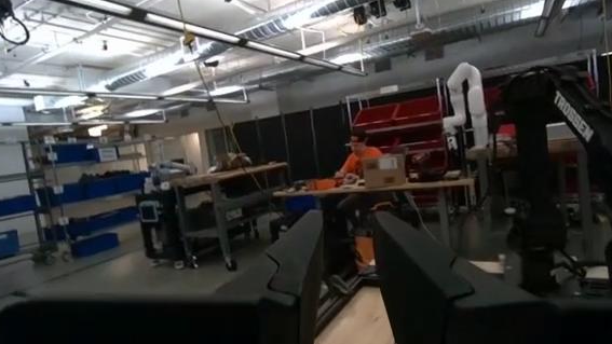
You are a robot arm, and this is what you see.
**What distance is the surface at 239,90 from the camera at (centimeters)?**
Roughly 554.8 centimeters.

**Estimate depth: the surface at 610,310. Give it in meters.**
Looks like 0.034 meters.

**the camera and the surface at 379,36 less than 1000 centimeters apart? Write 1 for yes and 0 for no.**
1

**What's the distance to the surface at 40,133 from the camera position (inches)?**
Estimated at 198.4 inches.

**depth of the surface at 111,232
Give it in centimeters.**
It's roughly 513.6 centimeters from the lens.

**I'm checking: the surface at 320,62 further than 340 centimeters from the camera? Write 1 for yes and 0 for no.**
1

